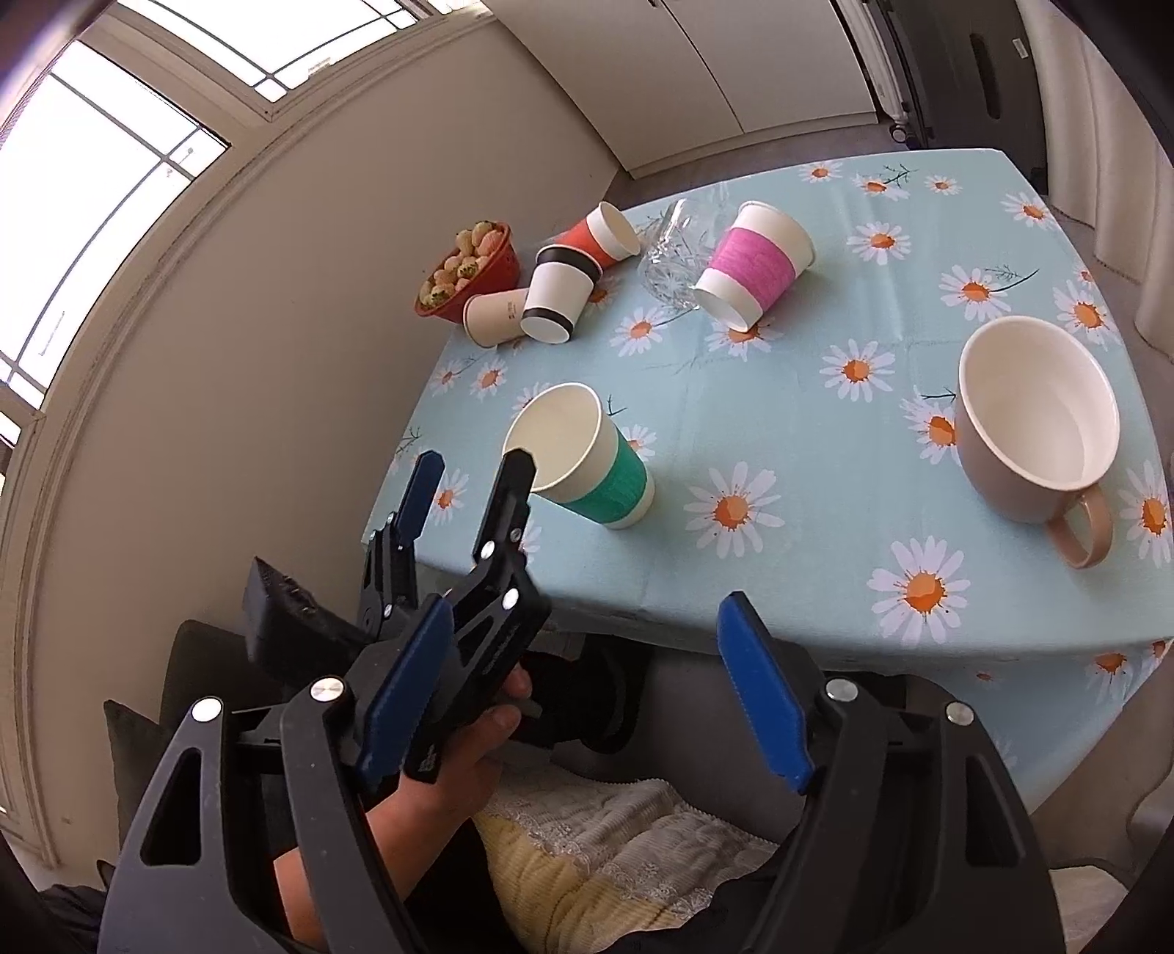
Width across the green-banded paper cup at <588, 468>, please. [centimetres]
I'd estimate 5.9 centimetres.
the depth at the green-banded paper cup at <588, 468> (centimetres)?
It's roughly 25.7 centimetres from the lens.
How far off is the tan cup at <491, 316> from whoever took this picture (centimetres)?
It's roughly 49.2 centimetres from the lens.
